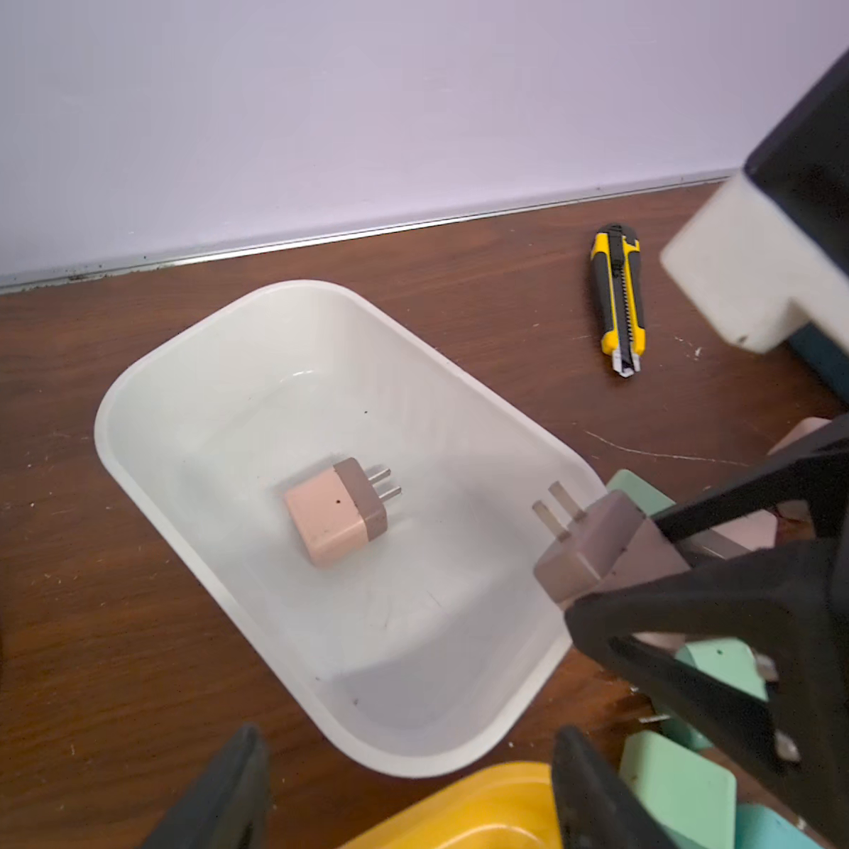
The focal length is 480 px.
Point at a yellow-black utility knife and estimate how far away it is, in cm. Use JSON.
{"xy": [616, 253], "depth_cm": 39.2}
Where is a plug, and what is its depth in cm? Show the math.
Location: (337, 510)
Opposite edges: (325, 470), (366, 544)
Span in the image = √((366 − 325)² + (544 − 470)²) = 85 px
Actual span ≈ 4.4 cm
Depth = focal length × actual span / span in the image = 480 × 4.4 / 85 = 24.8 cm
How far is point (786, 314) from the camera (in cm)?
8.9
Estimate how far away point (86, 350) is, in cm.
35.4
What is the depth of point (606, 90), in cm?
43.6
